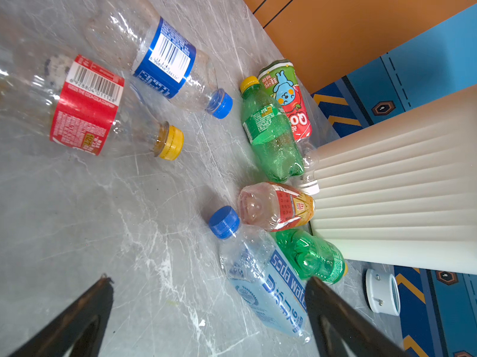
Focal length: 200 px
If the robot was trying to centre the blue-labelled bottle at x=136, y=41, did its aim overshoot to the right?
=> Yes.
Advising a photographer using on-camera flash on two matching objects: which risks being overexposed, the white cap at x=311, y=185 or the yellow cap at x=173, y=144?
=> The yellow cap.
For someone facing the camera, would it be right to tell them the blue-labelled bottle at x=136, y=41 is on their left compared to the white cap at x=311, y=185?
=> No.
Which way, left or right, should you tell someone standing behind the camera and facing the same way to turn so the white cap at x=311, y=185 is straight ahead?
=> Right.
